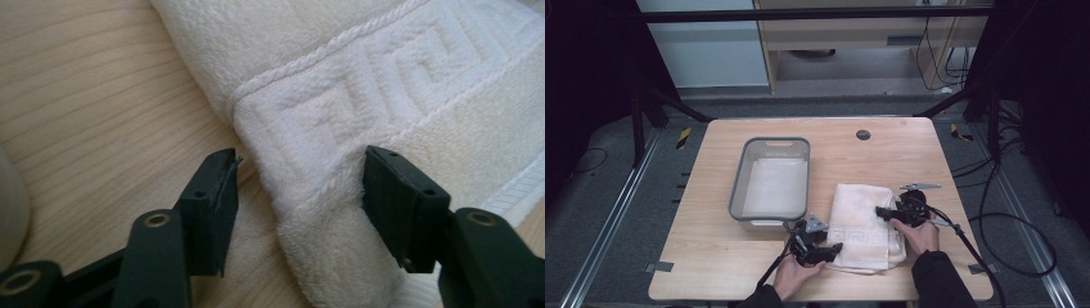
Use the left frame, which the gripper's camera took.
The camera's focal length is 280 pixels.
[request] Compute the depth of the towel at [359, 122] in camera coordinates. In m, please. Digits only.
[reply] 0.101
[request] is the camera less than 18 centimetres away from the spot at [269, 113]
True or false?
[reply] True.
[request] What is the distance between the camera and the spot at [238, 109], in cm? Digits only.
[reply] 9.0
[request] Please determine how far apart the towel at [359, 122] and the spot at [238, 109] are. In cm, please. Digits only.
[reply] 4.4
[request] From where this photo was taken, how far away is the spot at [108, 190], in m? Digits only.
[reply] 0.102
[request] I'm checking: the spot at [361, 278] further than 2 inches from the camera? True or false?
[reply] True.
